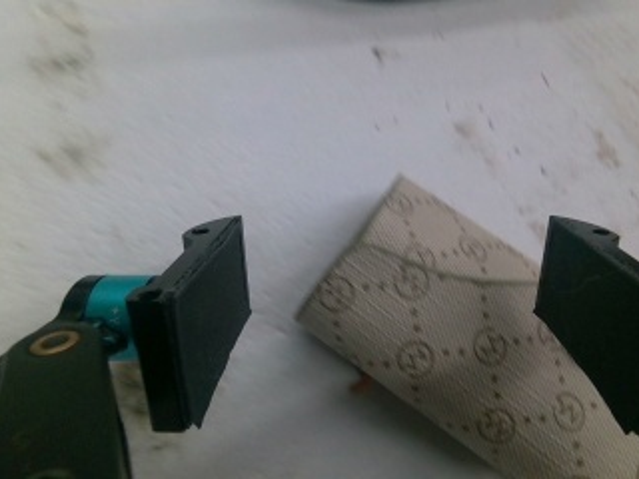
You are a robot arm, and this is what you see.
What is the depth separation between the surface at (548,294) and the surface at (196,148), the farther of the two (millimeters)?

My estimate is 55 millimetres.

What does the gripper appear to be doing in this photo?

It seems to be getting ready to pick up the item lying between its fingers.

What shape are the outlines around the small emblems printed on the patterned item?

The outlines around the emblems are circles.

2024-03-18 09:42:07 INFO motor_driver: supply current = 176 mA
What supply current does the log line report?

176 mA

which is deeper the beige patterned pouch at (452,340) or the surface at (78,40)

The surface at (78,40), it's more distant.

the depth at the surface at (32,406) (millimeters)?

The camera is 52 millimetres from the surface at (32,406).

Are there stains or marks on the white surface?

Yes, there are.

